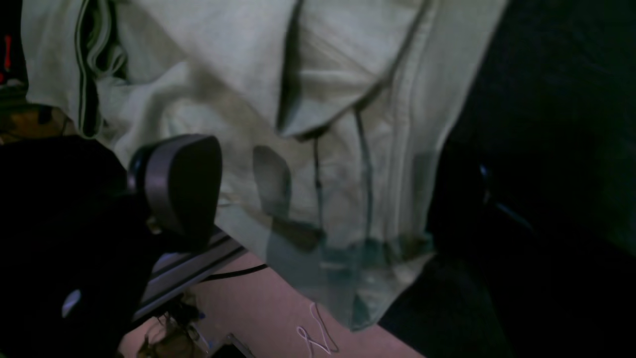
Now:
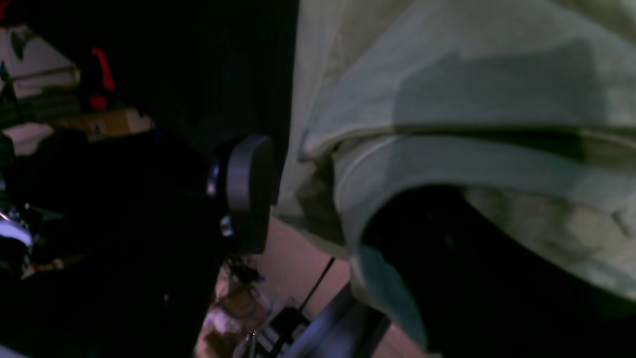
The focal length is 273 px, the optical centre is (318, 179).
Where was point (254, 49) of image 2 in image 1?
out of view
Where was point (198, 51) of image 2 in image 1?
out of view
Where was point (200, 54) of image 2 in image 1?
out of view
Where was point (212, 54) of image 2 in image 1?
out of view
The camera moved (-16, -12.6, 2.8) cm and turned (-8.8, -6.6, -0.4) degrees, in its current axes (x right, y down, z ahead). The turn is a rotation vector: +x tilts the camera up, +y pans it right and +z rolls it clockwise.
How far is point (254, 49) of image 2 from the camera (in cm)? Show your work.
In image 1: out of view, so can't triangulate
Estimated depth ~ 19.7 cm
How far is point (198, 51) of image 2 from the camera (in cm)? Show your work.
In image 1: out of view, so can't triangulate
Estimated depth ~ 23.7 cm
